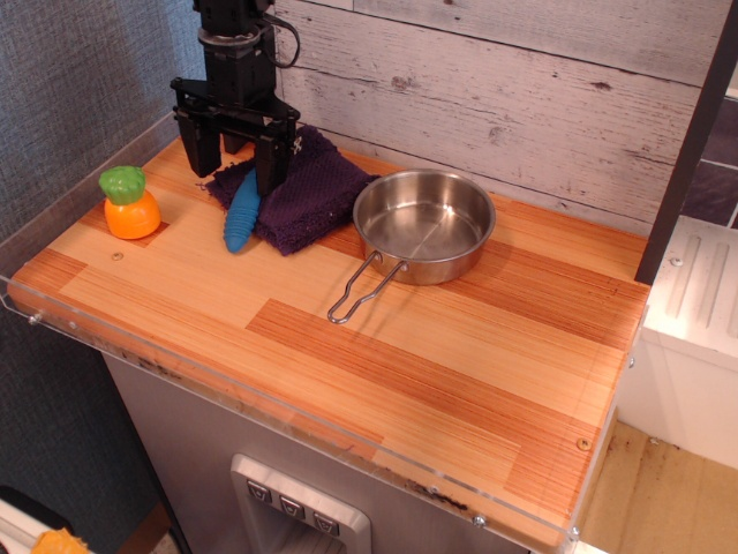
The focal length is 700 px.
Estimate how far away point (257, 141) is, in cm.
47.6
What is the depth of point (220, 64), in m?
0.458
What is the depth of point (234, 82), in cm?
46.1
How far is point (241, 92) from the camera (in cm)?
46.6
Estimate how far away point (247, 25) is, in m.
0.446
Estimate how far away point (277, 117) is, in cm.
46.7
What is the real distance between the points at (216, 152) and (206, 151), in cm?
1.2
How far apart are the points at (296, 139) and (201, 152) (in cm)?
8.2
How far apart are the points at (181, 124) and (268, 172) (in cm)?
7.3
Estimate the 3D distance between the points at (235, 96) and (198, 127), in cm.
5.0
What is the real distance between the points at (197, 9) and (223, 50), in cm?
3.4
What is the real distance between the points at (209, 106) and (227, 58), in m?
0.064
